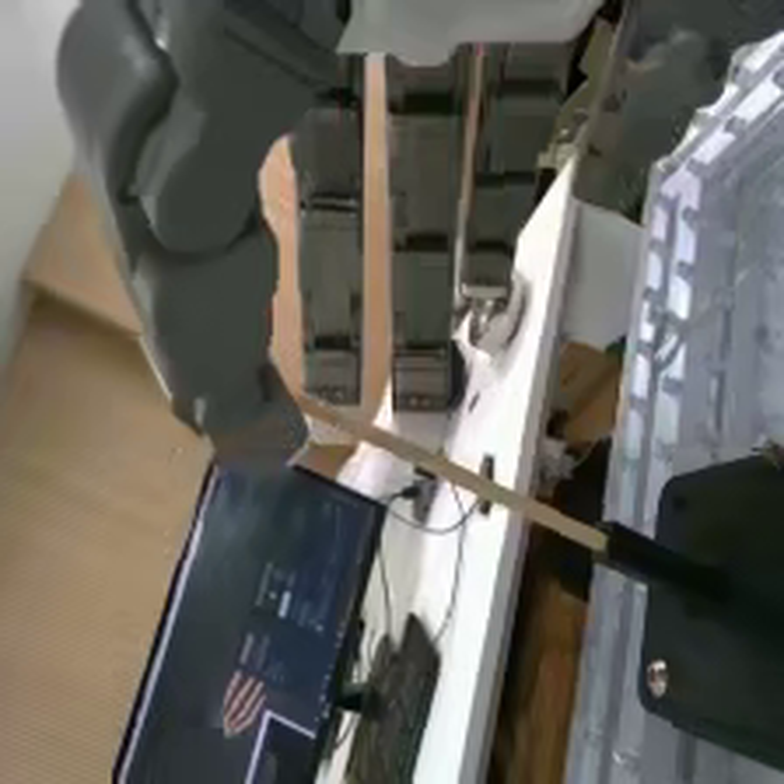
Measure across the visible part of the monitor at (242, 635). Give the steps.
Real span: about 32.2 cm
Edges: (165, 612), (345, 668)
Apparent span = sqrt((345 - 165)^2 + (668 - 612)^2) = 189 px
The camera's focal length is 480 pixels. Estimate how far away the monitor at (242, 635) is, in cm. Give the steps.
Depth = focal length * real span / apparent span = 480 * 32.2 / 189 = 81.8 cm
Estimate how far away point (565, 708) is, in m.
1.447
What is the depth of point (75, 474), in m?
2.346
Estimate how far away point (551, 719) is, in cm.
143.7
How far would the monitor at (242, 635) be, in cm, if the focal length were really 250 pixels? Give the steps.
Depth = focal length * real span / apparent span = 250 * 32.2 / 189 = 42.6 cm
